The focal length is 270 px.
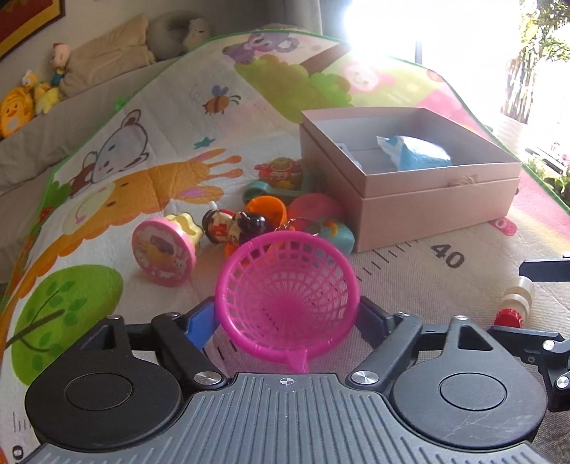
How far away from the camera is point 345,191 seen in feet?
0.680

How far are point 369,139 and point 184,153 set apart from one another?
0.328 m

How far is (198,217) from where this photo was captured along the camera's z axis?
264mm

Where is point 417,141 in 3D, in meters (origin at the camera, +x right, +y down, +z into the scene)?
(0.155, -0.112, 0.274)

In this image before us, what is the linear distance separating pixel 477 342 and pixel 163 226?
0.190m

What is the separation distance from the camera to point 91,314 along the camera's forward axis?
174mm

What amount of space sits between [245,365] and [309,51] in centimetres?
57.3

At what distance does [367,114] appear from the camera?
1.082 feet

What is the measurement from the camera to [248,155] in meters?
0.385

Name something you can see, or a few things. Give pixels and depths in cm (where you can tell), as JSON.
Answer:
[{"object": "teal toy", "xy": [338, 235], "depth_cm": 18.8}, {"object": "pink round toy", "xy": [164, 249], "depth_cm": 18.0}, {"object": "orange cup", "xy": [267, 212], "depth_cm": 19.9}, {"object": "pink plastic net scoop", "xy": [289, 289]}]

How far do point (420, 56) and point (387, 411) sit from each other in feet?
9.933

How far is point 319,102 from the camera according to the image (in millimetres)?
460

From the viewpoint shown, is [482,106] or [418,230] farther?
[482,106]

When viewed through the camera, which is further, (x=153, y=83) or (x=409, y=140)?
(x=153, y=83)

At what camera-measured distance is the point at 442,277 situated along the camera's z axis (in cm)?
18.0

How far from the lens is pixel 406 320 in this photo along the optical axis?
0.307 feet

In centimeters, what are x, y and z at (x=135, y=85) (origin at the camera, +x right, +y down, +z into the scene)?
(-64.1, -63.4, 86.4)
